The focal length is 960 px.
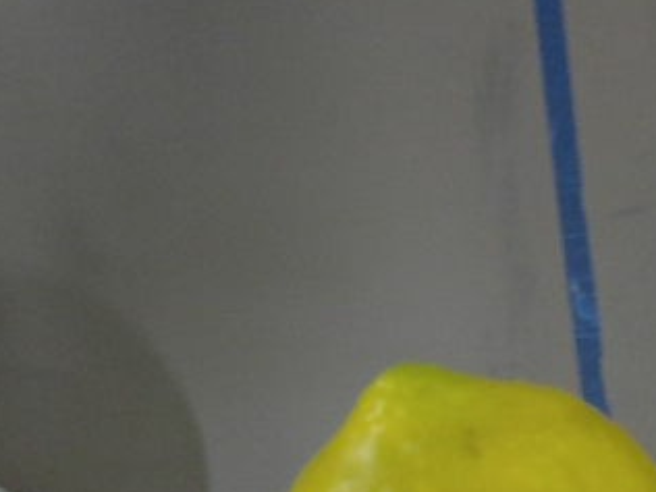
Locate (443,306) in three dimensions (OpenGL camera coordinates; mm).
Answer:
(42, -22, -351)

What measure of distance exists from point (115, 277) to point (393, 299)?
0.339 feet

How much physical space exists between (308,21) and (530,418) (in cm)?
24.1

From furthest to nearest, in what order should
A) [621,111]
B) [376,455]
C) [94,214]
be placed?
[94,214]
[621,111]
[376,455]

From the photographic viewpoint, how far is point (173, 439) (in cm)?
36.9

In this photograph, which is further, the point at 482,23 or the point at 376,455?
the point at 482,23

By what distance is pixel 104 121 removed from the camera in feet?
1.186

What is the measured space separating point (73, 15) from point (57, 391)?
0.138 m

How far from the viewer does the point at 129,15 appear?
1.172ft

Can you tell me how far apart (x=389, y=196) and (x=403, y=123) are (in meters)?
0.026

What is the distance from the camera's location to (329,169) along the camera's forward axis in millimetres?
352

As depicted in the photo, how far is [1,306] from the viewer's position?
37.3 cm

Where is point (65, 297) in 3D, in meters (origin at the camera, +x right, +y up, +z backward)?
(-0.097, -0.020, -0.369)

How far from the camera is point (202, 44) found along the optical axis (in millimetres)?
355

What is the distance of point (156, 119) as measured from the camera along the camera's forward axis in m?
0.359

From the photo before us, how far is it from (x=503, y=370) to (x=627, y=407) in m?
0.048

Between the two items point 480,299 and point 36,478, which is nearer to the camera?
point 480,299

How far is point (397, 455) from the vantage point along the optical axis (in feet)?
0.433

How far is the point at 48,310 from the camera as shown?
37.1 centimetres

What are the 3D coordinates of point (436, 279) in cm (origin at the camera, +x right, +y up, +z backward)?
(4.0, -1.2, -35.0)

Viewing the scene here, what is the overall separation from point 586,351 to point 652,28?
117 mm

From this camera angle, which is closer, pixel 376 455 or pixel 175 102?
pixel 376 455

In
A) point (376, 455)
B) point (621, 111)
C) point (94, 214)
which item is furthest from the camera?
point (94, 214)
